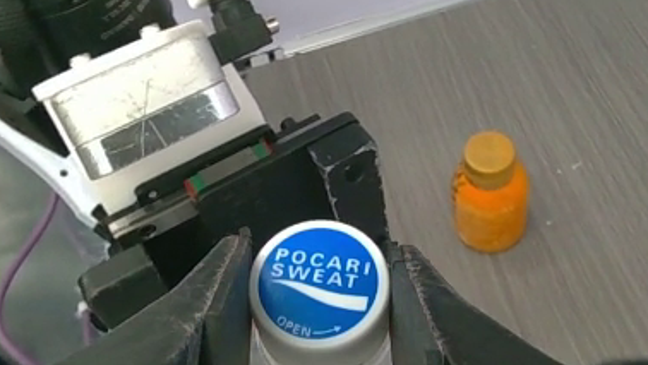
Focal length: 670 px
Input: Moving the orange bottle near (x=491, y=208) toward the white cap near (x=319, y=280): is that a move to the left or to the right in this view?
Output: left
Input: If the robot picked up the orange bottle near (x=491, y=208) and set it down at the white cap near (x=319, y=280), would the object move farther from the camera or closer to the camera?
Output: closer
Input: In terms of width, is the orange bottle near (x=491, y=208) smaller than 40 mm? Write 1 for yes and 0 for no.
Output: 0
